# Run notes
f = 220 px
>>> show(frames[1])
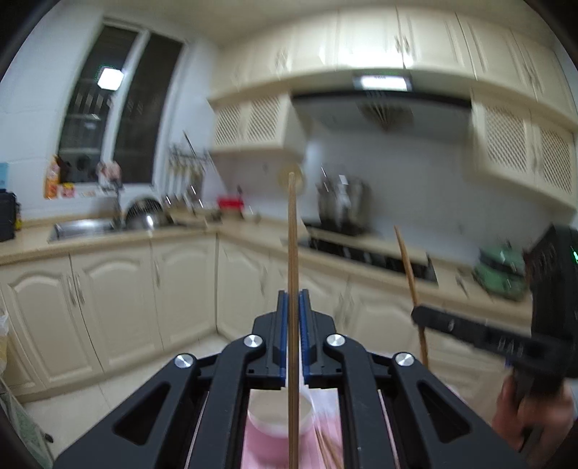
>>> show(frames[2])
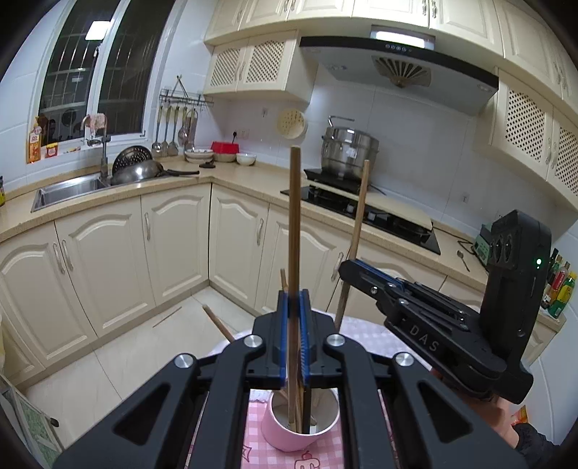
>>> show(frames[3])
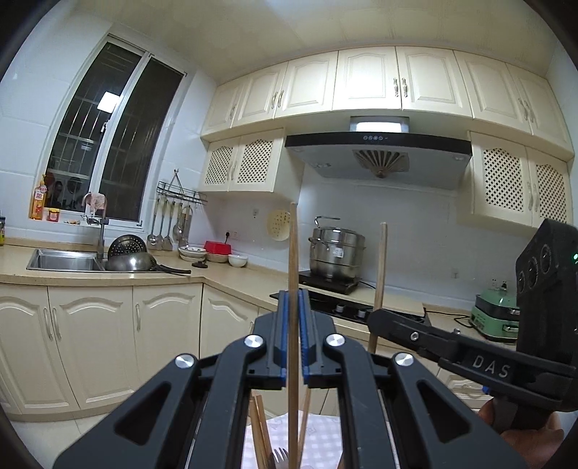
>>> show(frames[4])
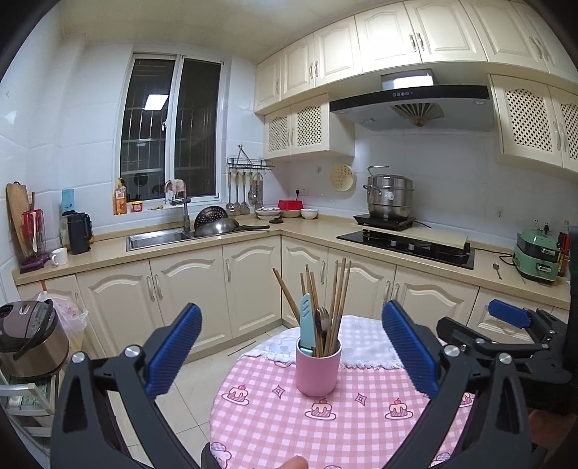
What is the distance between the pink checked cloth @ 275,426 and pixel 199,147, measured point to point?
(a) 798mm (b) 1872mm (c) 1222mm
(b)
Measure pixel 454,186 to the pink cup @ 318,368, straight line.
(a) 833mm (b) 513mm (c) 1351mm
(c)
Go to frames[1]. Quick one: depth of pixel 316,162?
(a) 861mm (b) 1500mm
(b)
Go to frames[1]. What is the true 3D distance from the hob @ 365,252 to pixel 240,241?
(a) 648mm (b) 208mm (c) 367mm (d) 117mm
(a)
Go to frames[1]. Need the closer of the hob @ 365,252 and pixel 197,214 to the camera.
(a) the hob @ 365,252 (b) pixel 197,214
(a)
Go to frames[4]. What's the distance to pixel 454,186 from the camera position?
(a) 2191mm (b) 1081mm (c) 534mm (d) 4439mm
(b)
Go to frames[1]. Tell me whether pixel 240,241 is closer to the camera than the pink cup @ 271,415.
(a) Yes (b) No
(b)
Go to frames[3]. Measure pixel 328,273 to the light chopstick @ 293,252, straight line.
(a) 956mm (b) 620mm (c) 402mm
(a)
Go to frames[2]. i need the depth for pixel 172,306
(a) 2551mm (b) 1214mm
(b)
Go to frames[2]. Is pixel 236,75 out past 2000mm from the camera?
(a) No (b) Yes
(a)
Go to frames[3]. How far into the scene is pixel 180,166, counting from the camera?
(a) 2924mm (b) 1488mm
(b)
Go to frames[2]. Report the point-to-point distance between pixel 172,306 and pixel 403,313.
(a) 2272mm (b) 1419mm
(b)
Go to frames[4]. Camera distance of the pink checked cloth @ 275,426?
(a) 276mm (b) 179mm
(a)
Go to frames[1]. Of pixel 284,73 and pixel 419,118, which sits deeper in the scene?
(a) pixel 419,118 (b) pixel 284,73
(b)
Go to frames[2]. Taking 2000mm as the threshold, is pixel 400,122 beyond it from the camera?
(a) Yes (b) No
(b)
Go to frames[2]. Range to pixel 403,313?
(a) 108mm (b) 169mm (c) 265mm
(a)
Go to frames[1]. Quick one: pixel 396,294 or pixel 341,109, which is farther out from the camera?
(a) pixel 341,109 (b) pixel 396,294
(a)
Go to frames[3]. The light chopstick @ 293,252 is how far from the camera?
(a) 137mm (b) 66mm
(a)
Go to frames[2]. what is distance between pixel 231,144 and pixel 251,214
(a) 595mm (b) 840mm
(b)
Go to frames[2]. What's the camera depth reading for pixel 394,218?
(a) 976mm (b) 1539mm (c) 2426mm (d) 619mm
(a)
